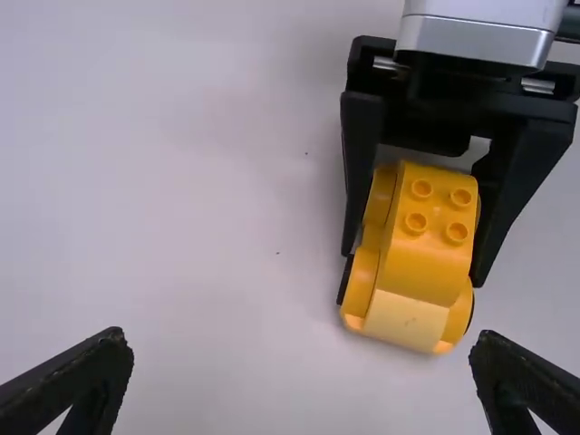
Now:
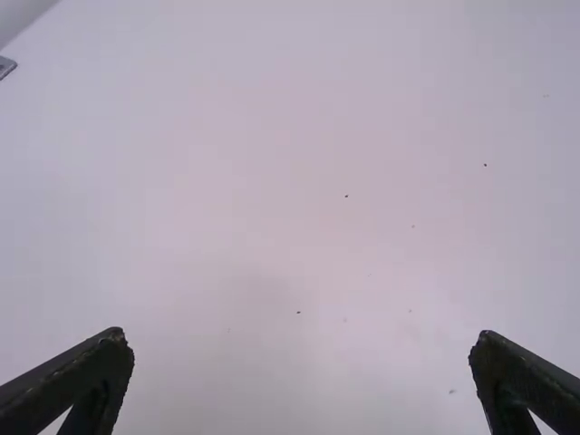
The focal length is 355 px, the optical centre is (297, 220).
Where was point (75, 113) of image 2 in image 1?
[35, 103]
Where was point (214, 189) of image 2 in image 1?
[188, 160]
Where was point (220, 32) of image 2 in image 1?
[170, 16]
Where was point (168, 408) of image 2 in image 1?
[176, 348]
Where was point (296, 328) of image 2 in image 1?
[280, 267]
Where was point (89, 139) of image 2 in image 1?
[55, 126]
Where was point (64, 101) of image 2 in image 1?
[21, 92]
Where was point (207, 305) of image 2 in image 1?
[198, 259]
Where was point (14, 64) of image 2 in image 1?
out of view
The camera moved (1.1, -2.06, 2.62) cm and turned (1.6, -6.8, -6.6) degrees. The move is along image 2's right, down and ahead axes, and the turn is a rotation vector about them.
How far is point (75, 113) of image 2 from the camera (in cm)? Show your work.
In image 1: (35, 103)
Lens distortion: small
Without the rotation = (35, 103) rotated by (-1.6, 6.8, 6.6) degrees = (110, 97)
Shift in x = 110 - 75 = 35 px
Pixels from centre = 110 - 297 = -187 px
Depth = (focal length * move right - pixels from centre * move ahead) / shift = (355 * 1.1 - (-187) * 2.62) / 35 = (390.5 - (-489.94)) / 35 = 880.44 / 35 = 25.2 cm
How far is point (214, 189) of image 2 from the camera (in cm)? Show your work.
In image 1: (188, 160)
Lens distortion: small
Without the rotation = (188, 160) rotated by (-1.6, 6.8, 6.6) degrees = (240, 162)
Shift in y = 162 - 189 = -27 px
Pixels from centre = 162 - 220 = -58 px
Depth = (focal length * move down - pixels from centre * move ahead) / shift = (355 * (-2.06) - (-58) * 2.62) / (-27) = (-731.3 - (-151.96)) / (-27) = -579.34 / (-27) = 21.5 cm
